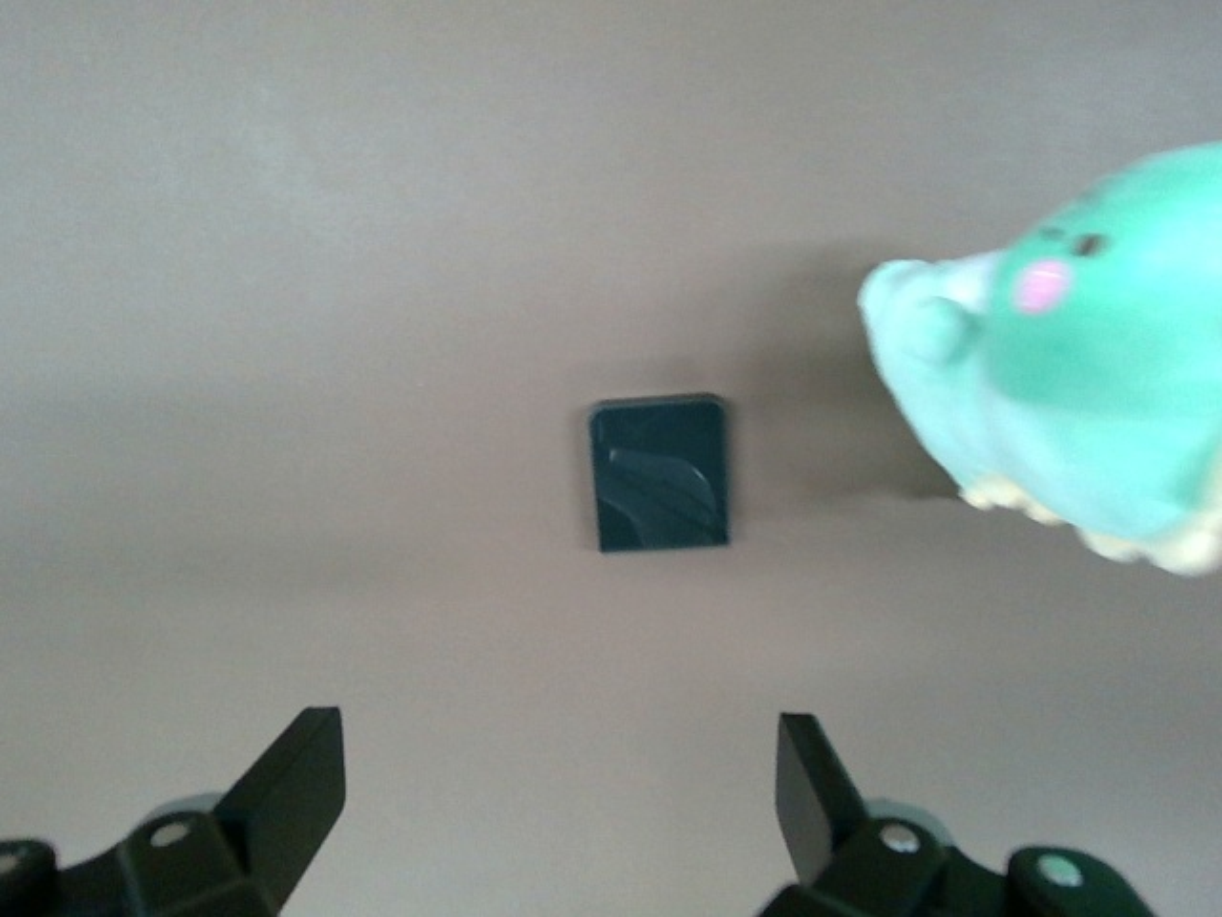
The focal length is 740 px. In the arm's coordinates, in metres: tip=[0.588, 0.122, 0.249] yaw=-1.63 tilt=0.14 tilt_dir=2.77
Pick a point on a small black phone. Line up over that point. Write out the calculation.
Small black phone: pixel (659, 472)
Going straight down, the gripper lands at: (610, 459)
Gap right in the image ≈ 0.026 m
Gap up in the image ≈ -0.007 m
Image right, in the arm's axes = (cos(yaw), sin(yaw)) = (cos(-1.63), sin(-1.63)) = (-0.059, -0.998)
Image up, in the arm's axes = (-sin(yaw), cos(yaw)) = (0.998, -0.059)
Move = gap right · image right + gap up · image up = 0.026 · (-0.059, -0.998) + (-0.007) · (0.998, -0.059) = (-0.009, -0.026) m
New position = tip + move = (0.588, 0.122) + (-0.009, -0.026) = (0.579, 0.096) m
Distance to move = √((-0.009)² + (-0.026)²) = 0.028 m
Lined up already (within 0.02 m)? 0.028 ≥ 0.02, so no
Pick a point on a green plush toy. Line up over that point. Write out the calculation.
Green plush toy: pixel (1070, 383)
Going straight down, the gripper lands at: (610, 459)
Gap right in the image ≈ 0.149 m
Gap up in the image ≈ 0.064 m
Image right, in the arm's axes = (cos(yaw), sin(yaw)) = (cos(-1.63), sin(-1.63)) = (-0.059, -0.998)
Image up, in the arm's axes = (-sin(yaw), cos(yaw)) = (0.998, -0.059)
Move = gap right · image right + gap up · image up = 0.149 · (-0.059, -0.998) + 0.064 · (0.998, -0.059) = (0.055, -0.152) m
New position = tip + move = (0.588, 0.122) + (0.055, -0.152) = (0.643, -0.030) m
Distance to move = √(0.055² + (-0.152)²) = 0.162 m
Lined up already (within 0.02 m)? 0.162 ≥ 0.02, so no
